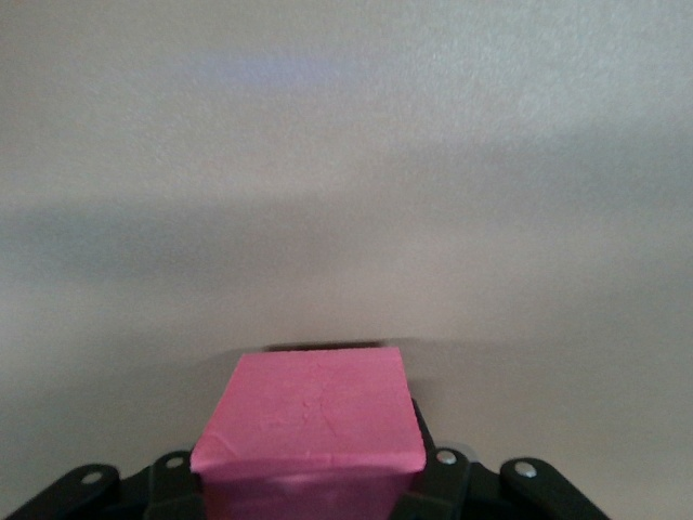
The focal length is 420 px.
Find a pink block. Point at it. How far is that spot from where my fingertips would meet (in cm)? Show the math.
Where the fingertips would meet: at (321, 414), depth ≈ 16.4 cm
Pink block: at (311, 436), depth ≈ 11.1 cm
Ahead = object depth - fingertip depth = 11.1 - 16.4 = -5.3 cm
Right of the fingertips ≈ 0.1 cm
Down from the fingertips ≈ -1.4 cm
Total distance = sqrt(ahead^2 + right^2 + down^2) = sqrt((-5.3)^2 + 0.1^2 + (-1.4)^2) = 5.5 cm
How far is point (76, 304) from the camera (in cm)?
16.7
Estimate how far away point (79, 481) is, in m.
0.101
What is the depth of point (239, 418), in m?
0.120
